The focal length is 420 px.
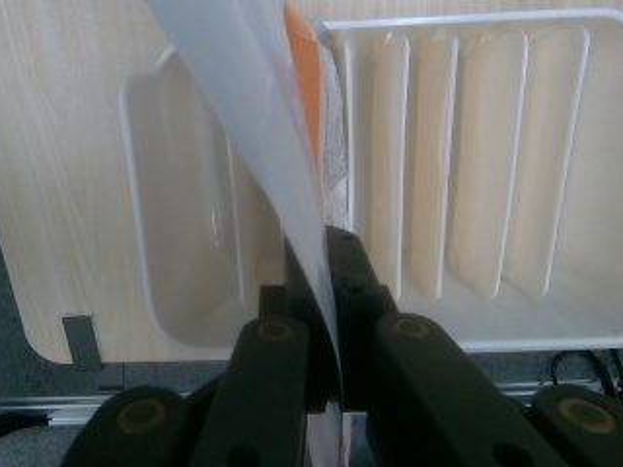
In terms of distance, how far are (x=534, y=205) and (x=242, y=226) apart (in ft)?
0.533

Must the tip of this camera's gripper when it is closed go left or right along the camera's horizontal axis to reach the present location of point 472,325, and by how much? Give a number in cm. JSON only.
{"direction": "right", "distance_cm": 7.8}

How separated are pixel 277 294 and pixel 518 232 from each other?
193mm

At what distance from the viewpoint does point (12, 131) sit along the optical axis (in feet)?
0.801

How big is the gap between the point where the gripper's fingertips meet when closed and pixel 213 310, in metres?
0.134

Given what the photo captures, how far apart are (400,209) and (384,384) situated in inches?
7.45

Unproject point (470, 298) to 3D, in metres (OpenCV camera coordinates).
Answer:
(0.085, 0.035, 0.234)

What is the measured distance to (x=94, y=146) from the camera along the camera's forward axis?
250mm

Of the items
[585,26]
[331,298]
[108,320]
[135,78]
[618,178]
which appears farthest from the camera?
[108,320]

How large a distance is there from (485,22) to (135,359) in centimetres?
28.9

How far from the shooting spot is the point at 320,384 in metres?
0.080

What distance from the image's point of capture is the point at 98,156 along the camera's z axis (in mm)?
252

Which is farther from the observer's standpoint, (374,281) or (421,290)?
(421,290)

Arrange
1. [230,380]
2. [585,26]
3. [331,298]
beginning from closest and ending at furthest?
[230,380] < [331,298] < [585,26]

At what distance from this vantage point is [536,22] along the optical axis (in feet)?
0.632

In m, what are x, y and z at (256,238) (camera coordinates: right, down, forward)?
(-0.035, 0.003, 0.260)

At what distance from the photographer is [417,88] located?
9.36 inches

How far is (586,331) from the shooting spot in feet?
0.649

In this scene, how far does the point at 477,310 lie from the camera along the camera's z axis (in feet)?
0.733

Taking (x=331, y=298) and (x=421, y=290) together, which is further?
(x=421, y=290)

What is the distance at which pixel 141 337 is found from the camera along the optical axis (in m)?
0.286

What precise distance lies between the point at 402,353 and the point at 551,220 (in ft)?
0.624

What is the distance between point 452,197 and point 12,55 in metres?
0.272

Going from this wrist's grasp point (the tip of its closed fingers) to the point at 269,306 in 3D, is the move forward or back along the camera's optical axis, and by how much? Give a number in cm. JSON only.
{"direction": "back", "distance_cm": 2.2}

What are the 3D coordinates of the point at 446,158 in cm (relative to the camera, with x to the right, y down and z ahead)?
(7.1, -3.9, 22.8)

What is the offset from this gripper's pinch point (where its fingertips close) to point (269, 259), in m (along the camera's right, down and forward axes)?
(-0.027, 0.008, 0.151)
